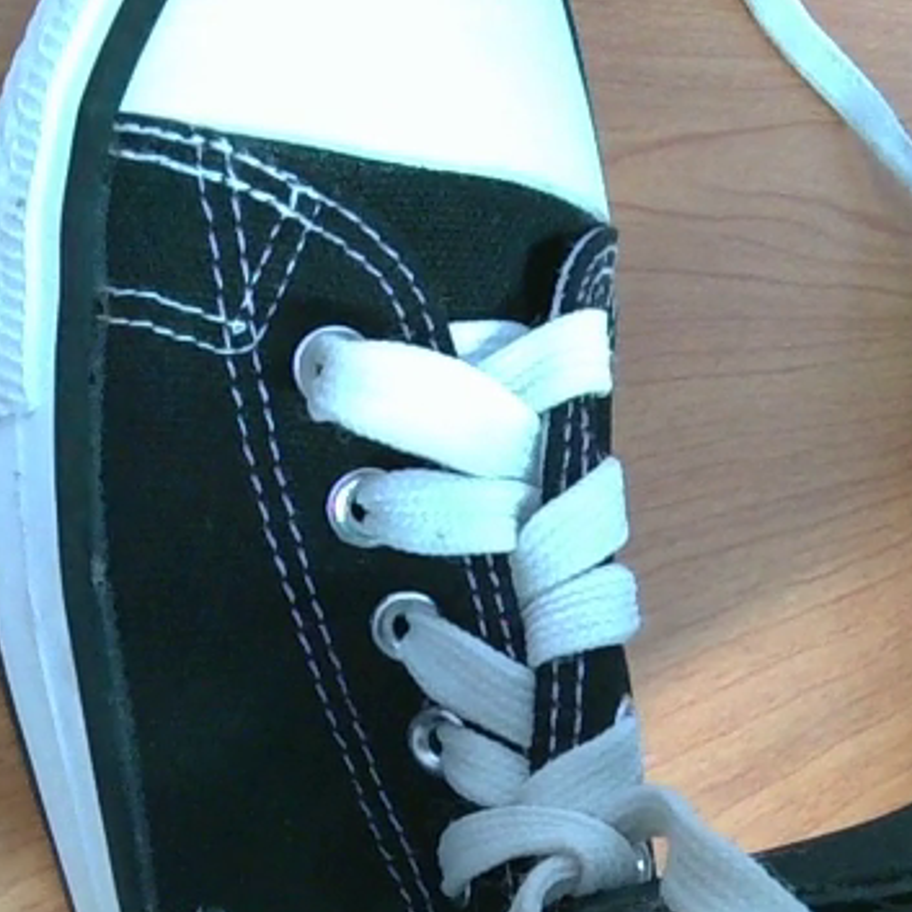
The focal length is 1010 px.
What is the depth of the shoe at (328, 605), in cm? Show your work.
Actual span ≈ 7.5 cm
Opposite edges: (14, 703), (624, 515)
Apparent span = √((624 − 14)² + (703 − 515)²) = 638 px
Distance from the camera = focal length × actual span ÷ apparent span = 1010 × 7.5 ÷ 638 = 11.9 cm
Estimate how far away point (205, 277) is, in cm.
11.1
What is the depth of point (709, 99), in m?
0.226
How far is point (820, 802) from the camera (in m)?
0.243
